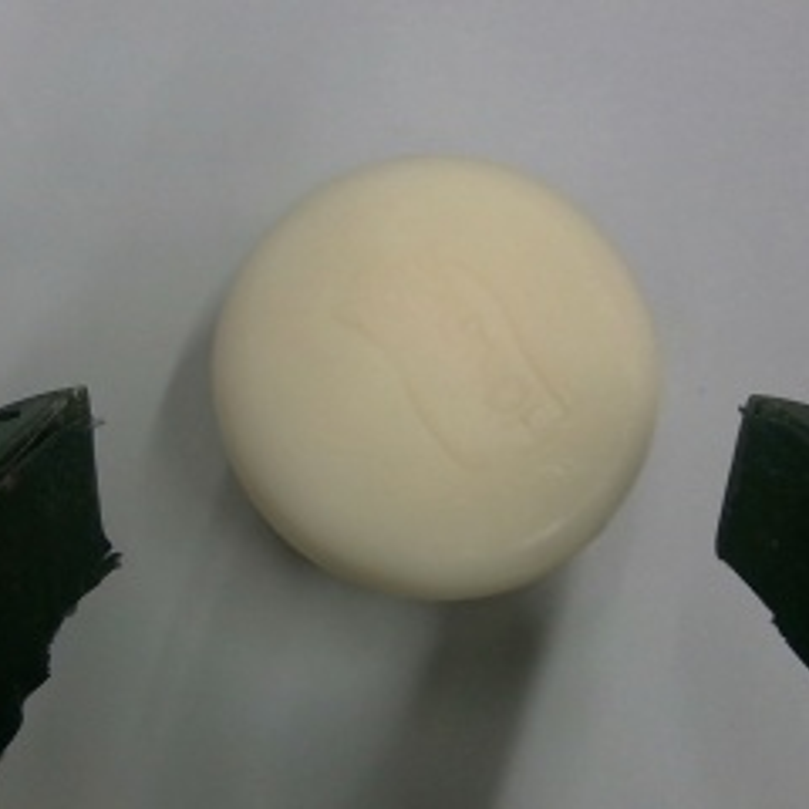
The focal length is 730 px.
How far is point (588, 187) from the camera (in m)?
0.144
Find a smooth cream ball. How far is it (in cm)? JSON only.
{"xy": [436, 345], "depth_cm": 9.9}
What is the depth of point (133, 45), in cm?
14.8
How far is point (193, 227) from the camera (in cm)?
14.1
